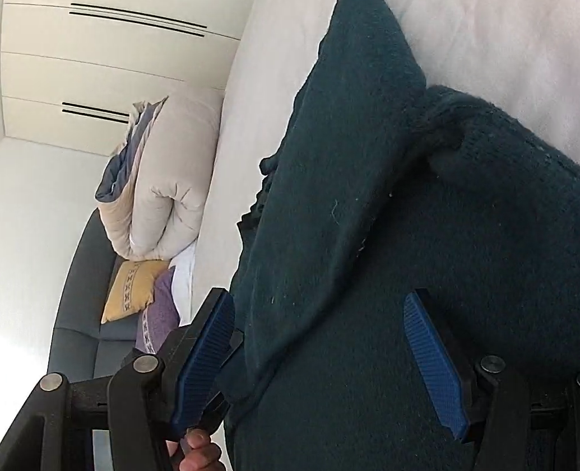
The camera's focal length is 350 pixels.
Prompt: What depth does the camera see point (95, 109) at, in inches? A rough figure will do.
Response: Roughly 93 inches.

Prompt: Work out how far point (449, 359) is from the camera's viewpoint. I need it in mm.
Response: Roughly 75 millimeters.

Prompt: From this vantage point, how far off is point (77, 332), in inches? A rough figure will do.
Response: Roughly 64 inches.

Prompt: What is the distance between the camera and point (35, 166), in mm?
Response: Roughly 2338 millimeters.

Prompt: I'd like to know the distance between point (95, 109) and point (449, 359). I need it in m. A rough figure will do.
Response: Roughly 2.98 meters.

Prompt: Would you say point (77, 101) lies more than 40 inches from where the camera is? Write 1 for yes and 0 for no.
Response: 1

